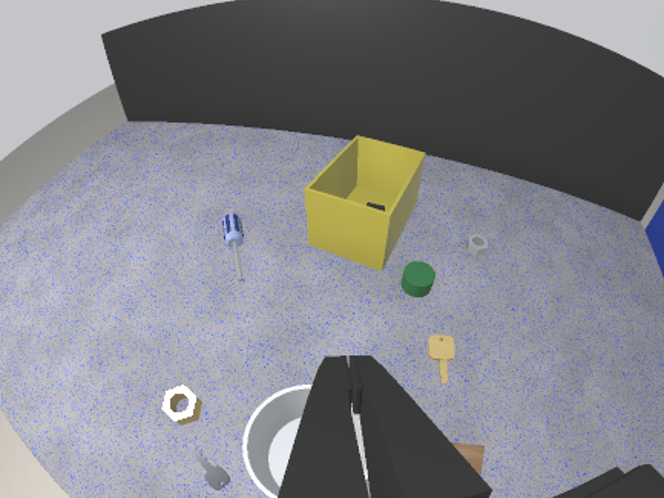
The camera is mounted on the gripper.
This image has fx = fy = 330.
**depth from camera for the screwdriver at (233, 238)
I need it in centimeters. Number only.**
39.2

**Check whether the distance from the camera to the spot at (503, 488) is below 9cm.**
no

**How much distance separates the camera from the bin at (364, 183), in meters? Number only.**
0.481

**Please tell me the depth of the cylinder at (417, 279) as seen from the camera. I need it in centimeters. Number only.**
34.4

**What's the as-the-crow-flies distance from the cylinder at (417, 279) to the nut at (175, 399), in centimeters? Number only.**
27.6

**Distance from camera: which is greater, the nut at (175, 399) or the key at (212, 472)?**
nut

